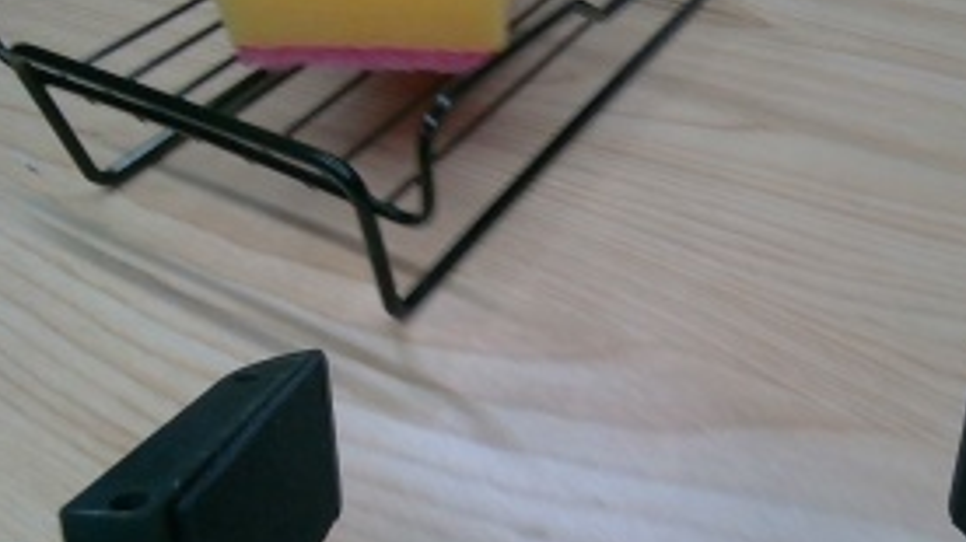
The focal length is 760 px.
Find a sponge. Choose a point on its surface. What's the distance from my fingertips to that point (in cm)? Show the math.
Where the fingertips would meet: pixel (643, 407), depth ≈ 11.2 cm
Sponge: pixel (369, 5), depth ≈ 18.3 cm
Forward = object depth - fingertip depth = 18.3 - 11.2 = 7.1 cm
Right of the fingertips ≈ -6.0 cm
Down from the fingertips ≈ -9.3 cm
Total distance = √(forward² + right² + down²) = √(7.1² + (-6.0)² + (-9.3)²) = 13.1 cm
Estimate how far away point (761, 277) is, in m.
0.194
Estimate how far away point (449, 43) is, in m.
0.190
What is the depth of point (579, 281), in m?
0.194
